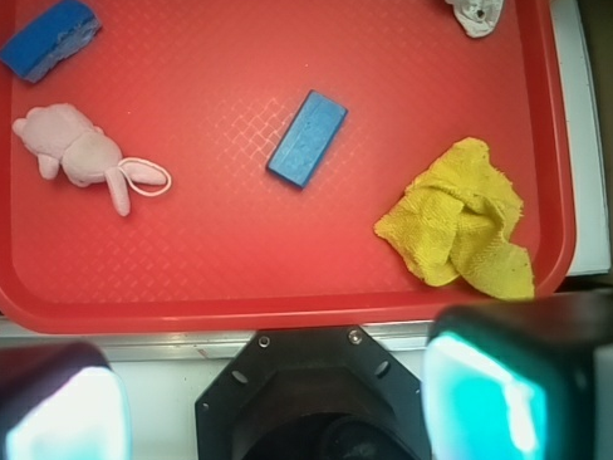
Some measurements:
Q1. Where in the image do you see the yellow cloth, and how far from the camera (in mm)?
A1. 457,220, 274 mm

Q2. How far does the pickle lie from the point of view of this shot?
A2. I'd need a view that shows the pickle, and this one doesn't.

